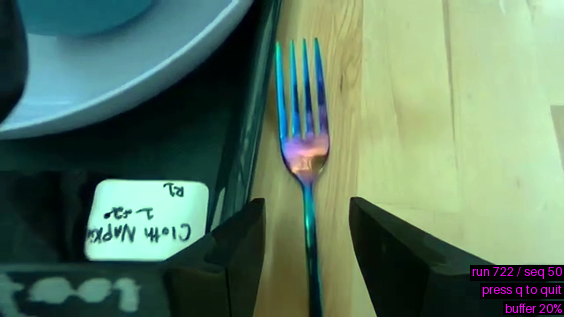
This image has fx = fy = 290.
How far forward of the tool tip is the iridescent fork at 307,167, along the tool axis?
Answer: 1 in
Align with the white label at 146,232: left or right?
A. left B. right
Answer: A
